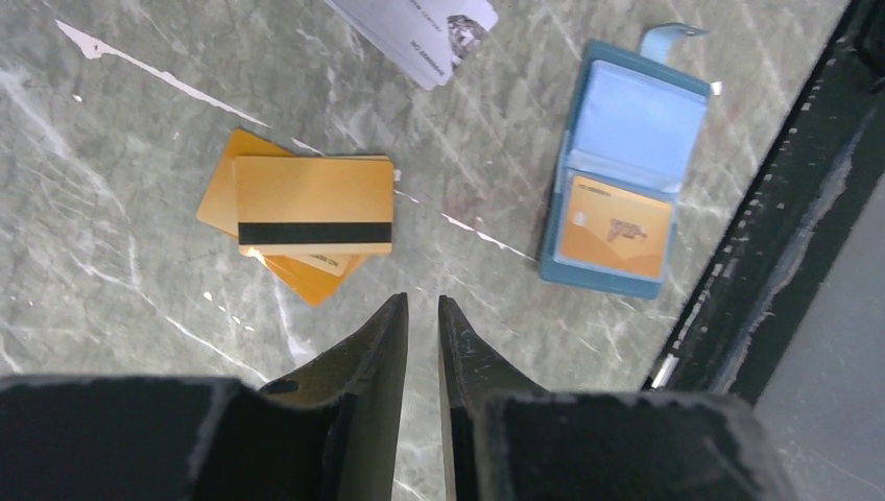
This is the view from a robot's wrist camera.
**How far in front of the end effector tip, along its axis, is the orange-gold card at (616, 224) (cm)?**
The orange-gold card at (616, 224): 12.8 cm.

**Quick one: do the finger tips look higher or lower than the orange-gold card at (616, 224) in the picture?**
In the picture, the finger tips appear lower than the orange-gold card at (616, 224).

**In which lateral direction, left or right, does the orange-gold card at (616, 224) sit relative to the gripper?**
Right.

